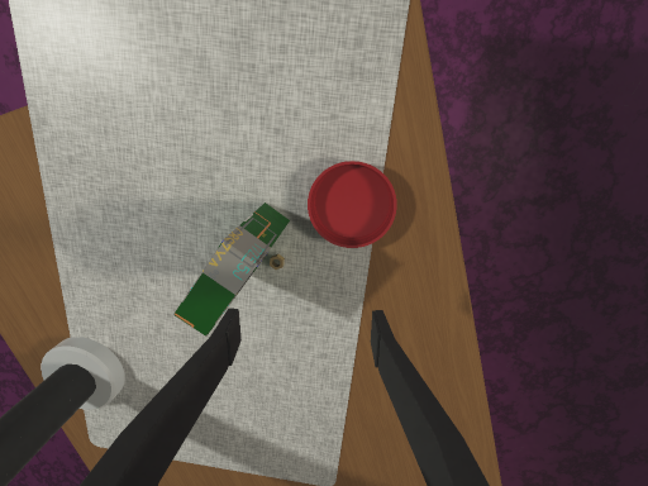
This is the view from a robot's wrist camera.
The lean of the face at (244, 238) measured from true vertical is 0°.
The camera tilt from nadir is 21°.
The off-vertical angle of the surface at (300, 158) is 90°.
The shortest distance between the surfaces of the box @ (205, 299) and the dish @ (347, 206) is 22 mm.
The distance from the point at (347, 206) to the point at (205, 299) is 144 mm.
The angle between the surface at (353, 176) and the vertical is 90°.
